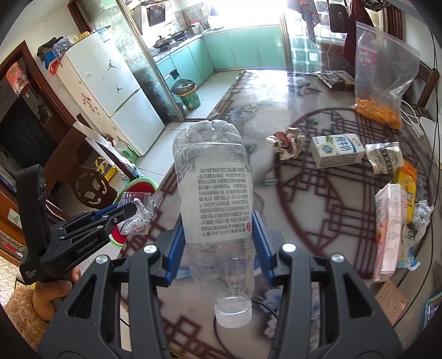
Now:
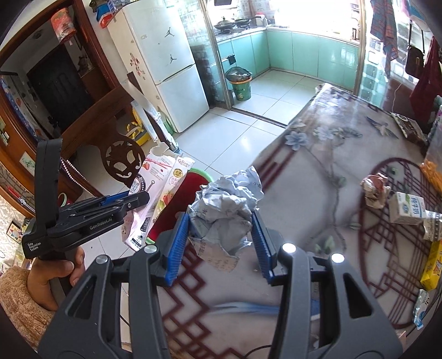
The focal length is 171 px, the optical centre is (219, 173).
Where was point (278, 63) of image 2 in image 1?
[221, 64]
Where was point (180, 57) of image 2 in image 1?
[126, 85]
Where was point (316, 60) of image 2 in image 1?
[255, 51]
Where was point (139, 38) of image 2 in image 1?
[85, 78]
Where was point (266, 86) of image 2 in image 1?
[214, 89]
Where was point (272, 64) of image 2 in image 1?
[216, 67]
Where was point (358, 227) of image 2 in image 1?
[275, 182]
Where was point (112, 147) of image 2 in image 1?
[79, 180]
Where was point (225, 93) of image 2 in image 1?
[174, 107]
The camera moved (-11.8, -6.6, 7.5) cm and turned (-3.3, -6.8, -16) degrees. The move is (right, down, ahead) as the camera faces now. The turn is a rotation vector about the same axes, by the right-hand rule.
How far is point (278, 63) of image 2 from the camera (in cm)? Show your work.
Match in image 1: (221, 64)
Lens distortion: too large to triangulate
Estimated depth ≈ 223.6 cm
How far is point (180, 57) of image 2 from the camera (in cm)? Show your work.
Match in image 1: (126, 85)
Lens distortion: too large to triangulate
Estimated depth ≈ 128.5 cm
